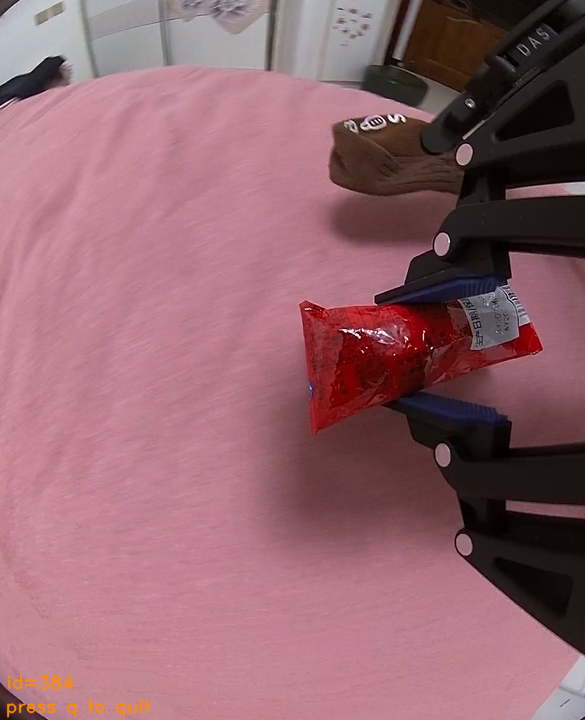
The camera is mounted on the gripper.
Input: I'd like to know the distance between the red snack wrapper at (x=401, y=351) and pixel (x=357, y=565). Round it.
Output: It's about 4 inches.
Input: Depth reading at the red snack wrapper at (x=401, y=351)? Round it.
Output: It's roughly 4 inches from the lens.
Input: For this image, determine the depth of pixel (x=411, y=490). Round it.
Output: The depth is 5 inches.
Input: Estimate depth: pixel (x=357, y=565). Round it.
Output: That's 5 inches.
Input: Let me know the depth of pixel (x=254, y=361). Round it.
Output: 6 inches, roughly.
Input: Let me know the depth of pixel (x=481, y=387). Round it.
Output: Roughly 6 inches.
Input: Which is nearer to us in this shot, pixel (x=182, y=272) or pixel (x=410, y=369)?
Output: It looks like pixel (x=410, y=369) is nearer.
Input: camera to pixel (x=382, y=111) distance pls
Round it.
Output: Looks like 10 inches.
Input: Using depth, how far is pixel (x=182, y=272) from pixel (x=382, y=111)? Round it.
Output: Best guess: 11 inches.
